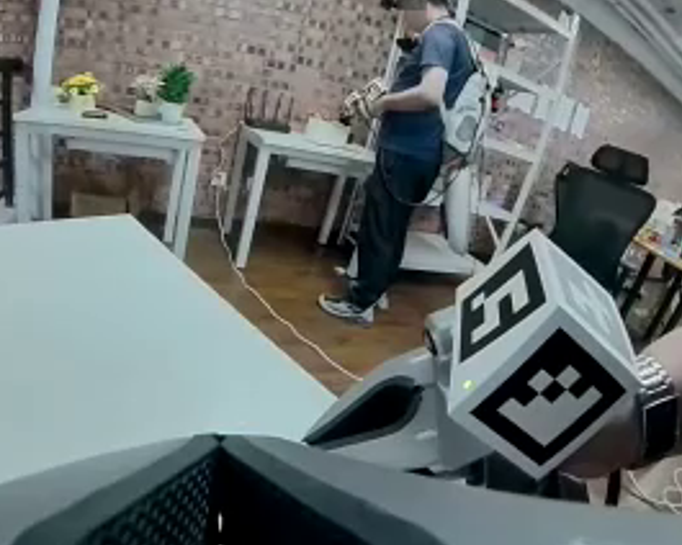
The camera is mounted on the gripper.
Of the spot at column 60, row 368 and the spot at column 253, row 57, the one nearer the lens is the spot at column 60, row 368.
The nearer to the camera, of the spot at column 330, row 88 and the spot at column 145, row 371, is the spot at column 145, row 371.
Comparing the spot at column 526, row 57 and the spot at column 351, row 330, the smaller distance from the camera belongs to the spot at column 351, row 330.
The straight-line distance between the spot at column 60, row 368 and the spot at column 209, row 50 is 231 cm.
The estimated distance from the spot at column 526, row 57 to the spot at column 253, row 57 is 221 cm.
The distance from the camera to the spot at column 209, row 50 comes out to 201 cm.
